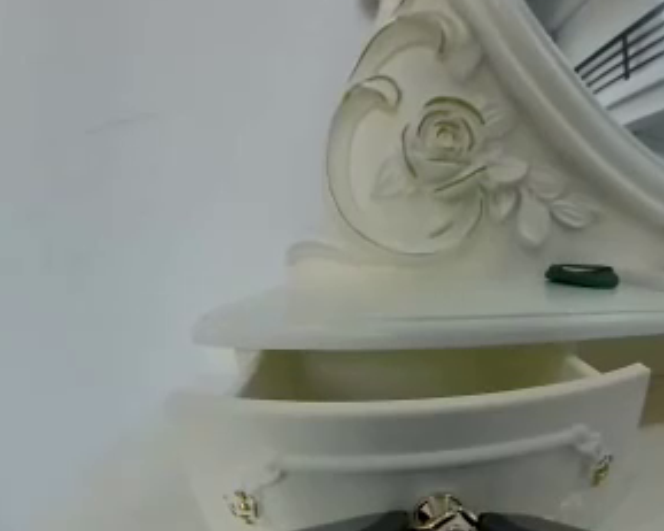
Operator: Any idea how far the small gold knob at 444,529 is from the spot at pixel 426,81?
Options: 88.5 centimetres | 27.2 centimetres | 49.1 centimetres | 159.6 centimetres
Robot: 27.2 centimetres
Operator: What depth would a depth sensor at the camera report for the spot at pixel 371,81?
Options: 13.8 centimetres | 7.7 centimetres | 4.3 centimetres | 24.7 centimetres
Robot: 24.7 centimetres
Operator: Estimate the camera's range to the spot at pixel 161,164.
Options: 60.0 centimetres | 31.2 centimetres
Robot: 31.2 centimetres
